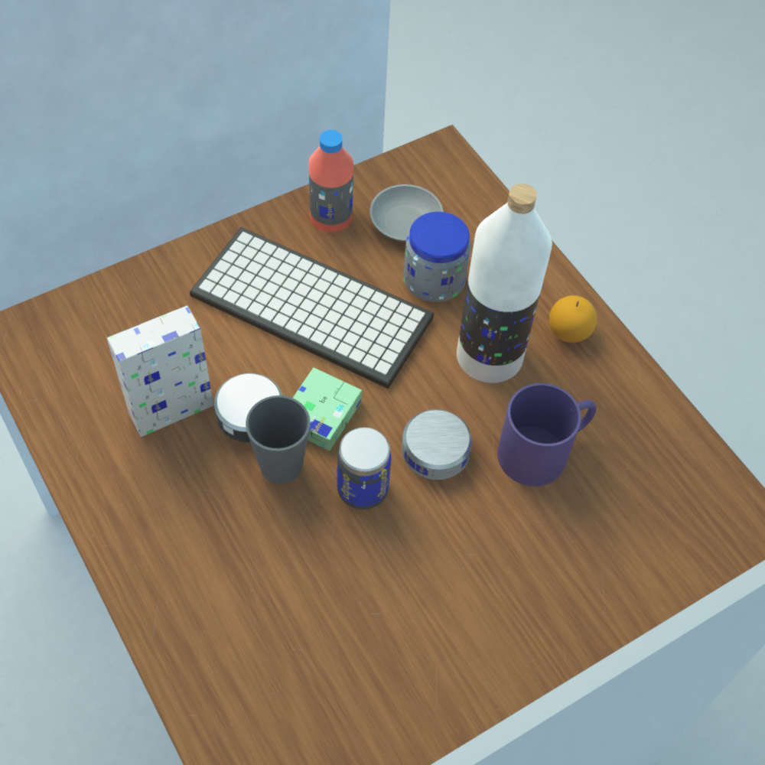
1. Camera-to-box @ (162, 370) range? Use meters.
1.32 m.
2. Along the viewing direction, how far away is the keyboard @ (314, 306)? Use meters.
1.50 m.
3. What's the range from the camera to the bottle @ (503, 288)? Use meters.
1.30 m.
4. How big is the depth gap between pixel (561, 107) and pixel (418, 427)? Use meters.
1.68 m.
5. Find the depth of pixel (236, 240). Use meters.
1.56 m.
6. How much distance separates the camera from pixel (545, 291)? Use meters.
1.55 m.
